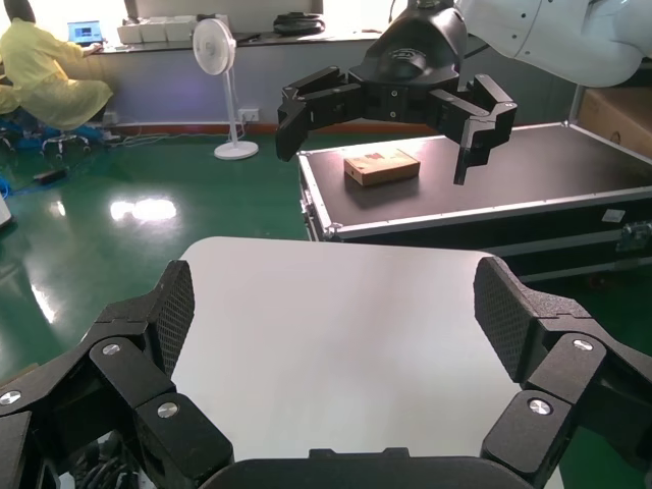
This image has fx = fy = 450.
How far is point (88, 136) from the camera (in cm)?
366.7
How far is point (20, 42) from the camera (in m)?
3.041
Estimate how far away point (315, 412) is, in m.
0.528
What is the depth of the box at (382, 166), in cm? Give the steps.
Real span ~ 27.9 cm
Edge pixels: (347, 173), (417, 160)
Span in pixels = sqrt((417 - 347)**2 + (173 - 160)**2) = 71 px
Depth = focal length * real span / span in pixels = 450 * 27.9 / 71 = 176.8 cm
